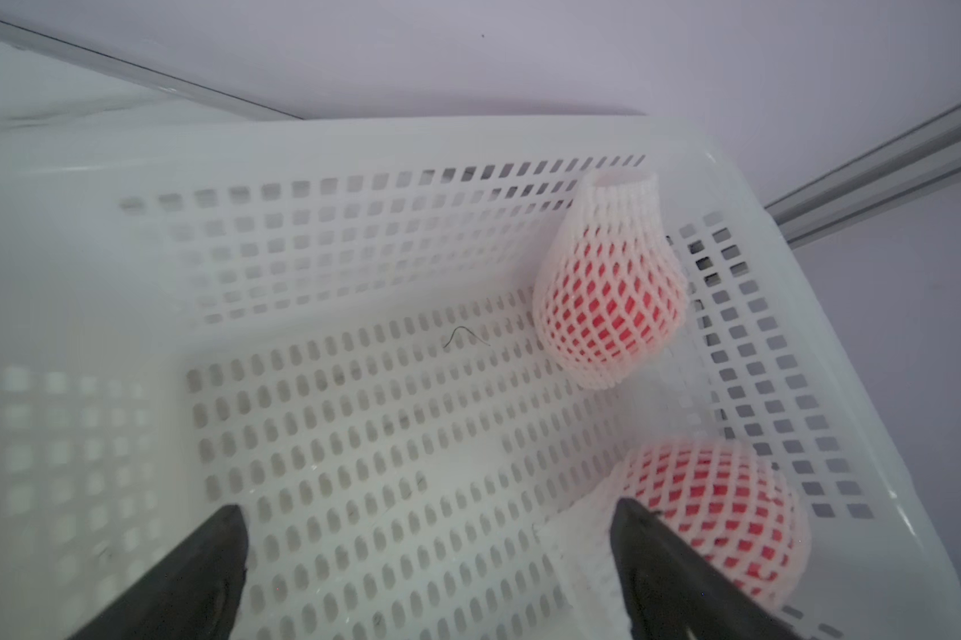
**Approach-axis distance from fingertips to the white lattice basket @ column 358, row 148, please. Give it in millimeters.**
95 millimeters.

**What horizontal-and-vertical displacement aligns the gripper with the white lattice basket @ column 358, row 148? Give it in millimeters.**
Left: 27 millimeters, then up: 72 millimeters.

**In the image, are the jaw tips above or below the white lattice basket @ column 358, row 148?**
Below.

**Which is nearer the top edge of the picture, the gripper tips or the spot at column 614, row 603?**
The gripper tips.

